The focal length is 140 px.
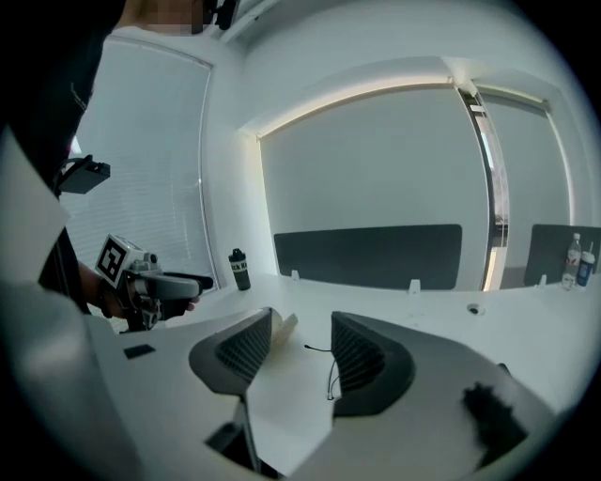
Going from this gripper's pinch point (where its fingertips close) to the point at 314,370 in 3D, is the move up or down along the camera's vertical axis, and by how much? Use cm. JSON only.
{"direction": "down", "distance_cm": 22.7}

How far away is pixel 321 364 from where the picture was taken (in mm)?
253

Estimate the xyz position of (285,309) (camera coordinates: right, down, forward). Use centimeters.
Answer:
(-6.1, 25.2, 48.8)

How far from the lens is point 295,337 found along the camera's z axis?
1.138 feet

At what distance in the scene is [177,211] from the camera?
56.7 cm

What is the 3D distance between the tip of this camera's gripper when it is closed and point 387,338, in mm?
72

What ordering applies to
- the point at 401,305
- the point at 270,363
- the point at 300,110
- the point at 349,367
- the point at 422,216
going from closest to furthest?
the point at 349,367
the point at 270,363
the point at 401,305
the point at 422,216
the point at 300,110

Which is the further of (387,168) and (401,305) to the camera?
(387,168)

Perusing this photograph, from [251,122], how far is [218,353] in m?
1.125

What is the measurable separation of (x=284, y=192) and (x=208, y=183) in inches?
18.06

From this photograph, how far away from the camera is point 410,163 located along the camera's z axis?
0.517 m

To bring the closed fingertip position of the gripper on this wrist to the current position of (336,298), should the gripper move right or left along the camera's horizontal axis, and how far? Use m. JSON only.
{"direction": "right", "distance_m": 0.140}

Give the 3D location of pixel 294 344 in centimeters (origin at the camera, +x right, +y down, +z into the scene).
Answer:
(-1.9, 27.1, 32.3)

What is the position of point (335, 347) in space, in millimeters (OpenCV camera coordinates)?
(24, 75, 85)

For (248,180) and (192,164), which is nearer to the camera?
(192,164)

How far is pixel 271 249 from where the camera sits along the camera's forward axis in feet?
3.342

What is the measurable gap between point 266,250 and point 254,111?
951 millimetres

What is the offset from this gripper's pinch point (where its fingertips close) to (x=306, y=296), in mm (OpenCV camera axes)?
(27, 176, 452)

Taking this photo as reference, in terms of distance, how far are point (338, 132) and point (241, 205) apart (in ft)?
2.335

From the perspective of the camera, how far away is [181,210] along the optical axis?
23.06 inches

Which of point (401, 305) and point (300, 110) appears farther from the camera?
point (300, 110)

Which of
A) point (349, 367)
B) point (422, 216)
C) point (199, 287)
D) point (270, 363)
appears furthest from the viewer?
point (422, 216)

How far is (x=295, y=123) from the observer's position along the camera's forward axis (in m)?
0.763

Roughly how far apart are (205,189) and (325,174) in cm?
66.9

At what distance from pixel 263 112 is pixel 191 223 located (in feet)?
2.549

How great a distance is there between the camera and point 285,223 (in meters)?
0.916

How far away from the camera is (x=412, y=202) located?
0.547 m
